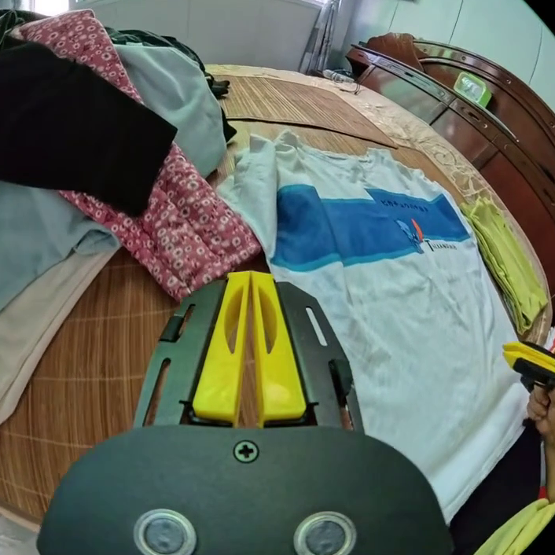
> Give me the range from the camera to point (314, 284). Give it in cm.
28.6cm.
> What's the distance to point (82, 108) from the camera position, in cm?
15.0cm.
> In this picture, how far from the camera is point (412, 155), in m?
0.737m.
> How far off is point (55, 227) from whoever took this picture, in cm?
18.4cm.
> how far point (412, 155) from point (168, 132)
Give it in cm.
90.8cm.
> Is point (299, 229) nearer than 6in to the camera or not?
No.
